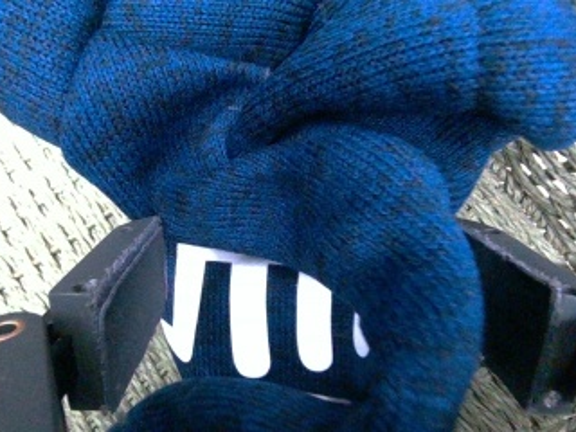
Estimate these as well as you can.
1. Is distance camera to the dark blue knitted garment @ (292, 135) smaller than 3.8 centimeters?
No
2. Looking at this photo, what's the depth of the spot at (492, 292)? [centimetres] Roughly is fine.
About 8 centimeters
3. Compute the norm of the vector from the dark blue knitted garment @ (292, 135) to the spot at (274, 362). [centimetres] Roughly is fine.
About 6 centimeters
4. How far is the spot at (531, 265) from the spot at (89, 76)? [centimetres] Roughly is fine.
About 10 centimeters
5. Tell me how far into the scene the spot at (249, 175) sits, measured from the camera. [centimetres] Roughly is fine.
About 9 centimeters
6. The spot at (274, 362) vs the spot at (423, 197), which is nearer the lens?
The spot at (423, 197)
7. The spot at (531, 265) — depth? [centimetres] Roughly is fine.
About 7 centimeters
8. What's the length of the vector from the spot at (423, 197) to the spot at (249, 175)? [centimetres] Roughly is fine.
About 4 centimeters
